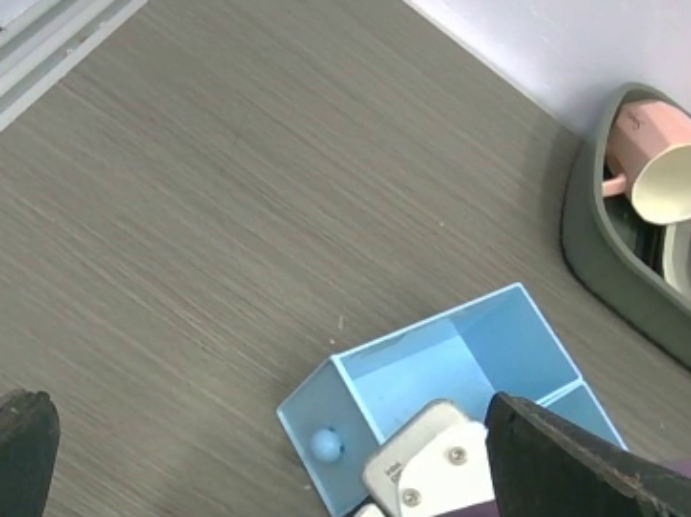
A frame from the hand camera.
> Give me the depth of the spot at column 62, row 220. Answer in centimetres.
43.4
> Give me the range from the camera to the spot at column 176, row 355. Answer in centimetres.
42.5
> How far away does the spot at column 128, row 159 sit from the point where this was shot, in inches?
18.9
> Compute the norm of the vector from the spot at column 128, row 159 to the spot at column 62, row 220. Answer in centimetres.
6.8
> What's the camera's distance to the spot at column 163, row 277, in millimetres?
449
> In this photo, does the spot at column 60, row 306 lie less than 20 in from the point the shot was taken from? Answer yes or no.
Yes
